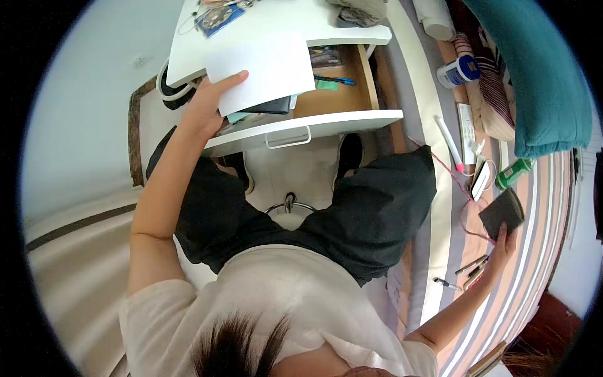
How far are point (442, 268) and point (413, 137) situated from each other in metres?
0.34

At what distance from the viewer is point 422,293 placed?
419 mm

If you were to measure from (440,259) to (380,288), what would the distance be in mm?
549

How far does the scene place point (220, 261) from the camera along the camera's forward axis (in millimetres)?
375

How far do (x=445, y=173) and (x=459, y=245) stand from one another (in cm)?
20.6

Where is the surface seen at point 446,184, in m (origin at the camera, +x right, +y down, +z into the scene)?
(0.290, -0.024, 0.352)

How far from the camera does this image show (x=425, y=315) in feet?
1.36

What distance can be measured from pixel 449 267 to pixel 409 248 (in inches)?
5.39

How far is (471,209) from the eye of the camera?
0.36 m

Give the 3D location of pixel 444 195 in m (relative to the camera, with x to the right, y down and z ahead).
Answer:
(0.288, -0.001, 0.358)

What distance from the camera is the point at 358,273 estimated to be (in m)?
0.38

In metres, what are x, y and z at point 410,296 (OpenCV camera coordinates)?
(0.272, 0.287, 0.444)

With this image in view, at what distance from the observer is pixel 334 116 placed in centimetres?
30.5

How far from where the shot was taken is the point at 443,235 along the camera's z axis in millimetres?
379

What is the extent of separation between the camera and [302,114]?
1.398 ft

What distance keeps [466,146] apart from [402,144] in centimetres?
16.0

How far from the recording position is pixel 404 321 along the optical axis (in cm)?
49.3
